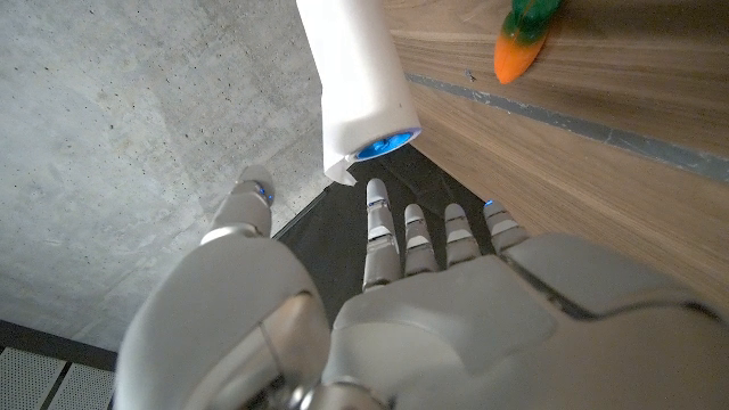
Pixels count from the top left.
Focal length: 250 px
From where the camera stands, is the spot at pixel column 557, row 167 or the toy carrot at column 518, row 40 closer?
Options: the toy carrot at column 518, row 40 | the spot at pixel column 557, row 167
the toy carrot at column 518, row 40
Depth to the spot at pixel column 619, row 162, please.
Options: 378 millimeters | 140 millimeters | 230 millimeters | 621 millimeters
230 millimeters
I'd like the distance from the camera to the spot at pixel column 207, row 212.
Options: 310 millimeters | 900 millimeters | 1534 millimeters | 528 millimeters
900 millimeters
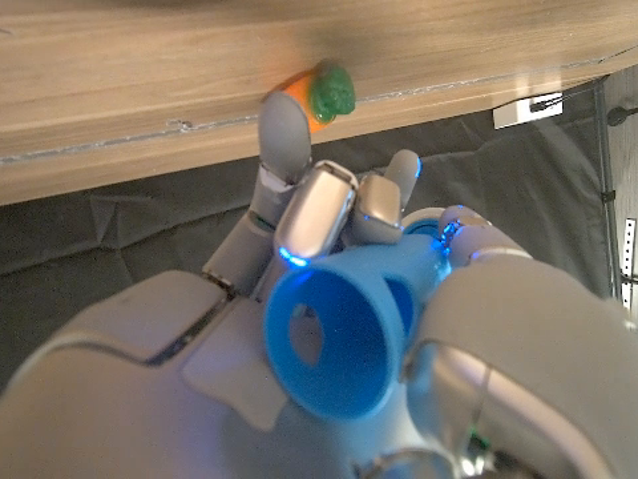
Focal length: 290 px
From where the camera stands, is the small orange toy carrot at column 311, row 97 or the spot at pixel column 245, row 127 closer?
Options: the small orange toy carrot at column 311, row 97 | the spot at pixel column 245, row 127
the small orange toy carrot at column 311, row 97
Depth to the spot at pixel column 378, row 113, please.
Options: 422 millimeters | 845 millimeters | 1693 millimeters
422 millimeters
I'd like the distance from the camera to the spot at pixel column 447, row 19.
Options: 89 millimeters | 184 millimeters | 378 millimeters | 779 millimeters
184 millimeters
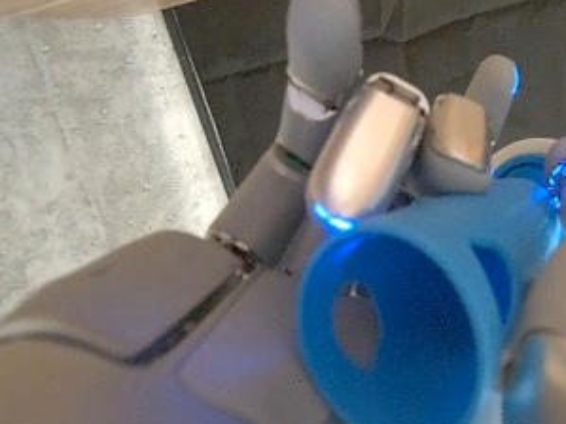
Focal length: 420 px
From where the camera stands, is the spot at pixel column 129, row 169 or the spot at pixel column 447, row 40 closer?
Options: the spot at pixel column 129, row 169 | the spot at pixel column 447, row 40
the spot at pixel column 447, row 40
Depth to the spot at pixel column 33, row 182, please.
Options: 660 millimeters | 1035 millimeters
660 millimeters
I'd like the distance from the camera to the spot at pixel column 515, row 6.
Options: 784 millimeters | 429 millimeters
429 millimeters
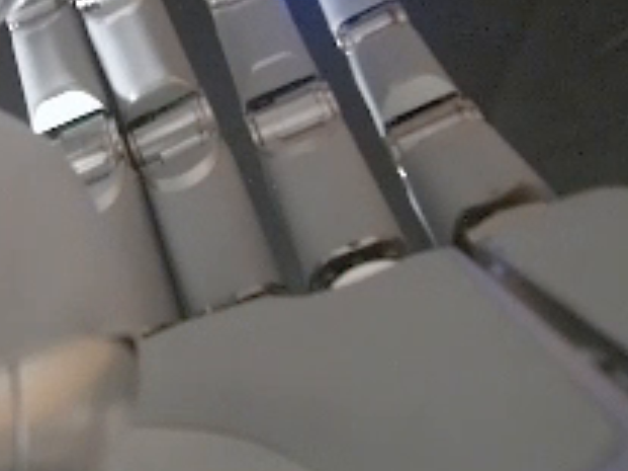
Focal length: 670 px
Depth to the spot at pixel column 587, row 150, please.
Options: 427 millimeters | 728 millimeters
427 millimeters
I'd like the distance from the camera to the spot at pixel column 596, row 50.
Options: 434 millimeters | 947 millimeters
434 millimeters
